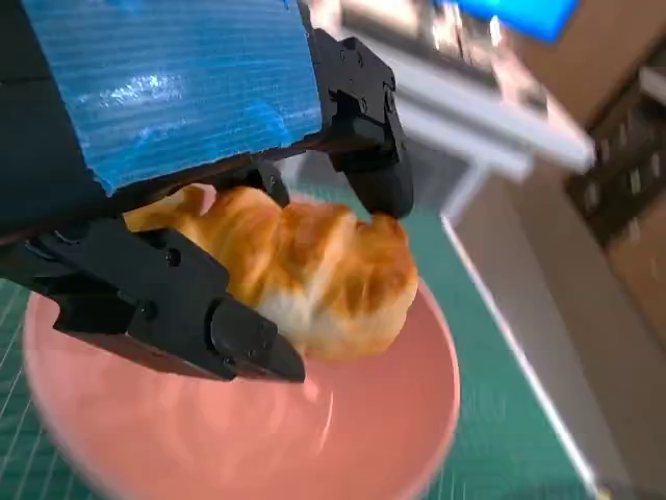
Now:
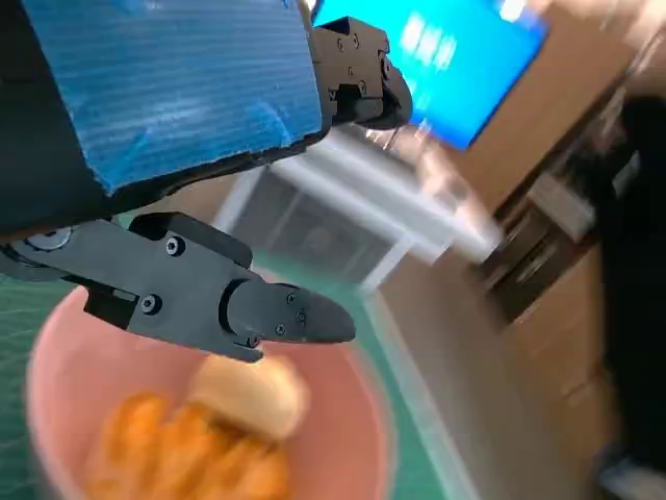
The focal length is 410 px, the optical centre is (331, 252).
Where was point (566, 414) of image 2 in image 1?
out of view
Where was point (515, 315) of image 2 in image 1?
[627, 227]
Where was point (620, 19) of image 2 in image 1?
out of view
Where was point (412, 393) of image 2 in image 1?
[501, 317]
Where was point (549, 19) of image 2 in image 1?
out of view
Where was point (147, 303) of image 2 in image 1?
on the gripper
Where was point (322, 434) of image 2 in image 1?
[384, 366]
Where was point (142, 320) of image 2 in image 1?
on the gripper
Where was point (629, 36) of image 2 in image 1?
out of view
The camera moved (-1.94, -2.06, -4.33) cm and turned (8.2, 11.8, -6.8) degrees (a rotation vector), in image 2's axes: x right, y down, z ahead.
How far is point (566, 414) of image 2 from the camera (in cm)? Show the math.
Same point in image 1: out of view, so can't triangulate
Depth by eye ≈ 238.7 cm
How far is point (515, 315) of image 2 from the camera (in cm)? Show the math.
Same point in image 1: (627, 227)
Lens distortion: small
With the camera's turn undone = (627, 227) rotated by (-8.2, -11.8, 6.8) degrees = (513, 312)
Parallax in y = 312 - 315 = -3 px, too small to triangulate
Depth by eye ≈ 281.8 cm
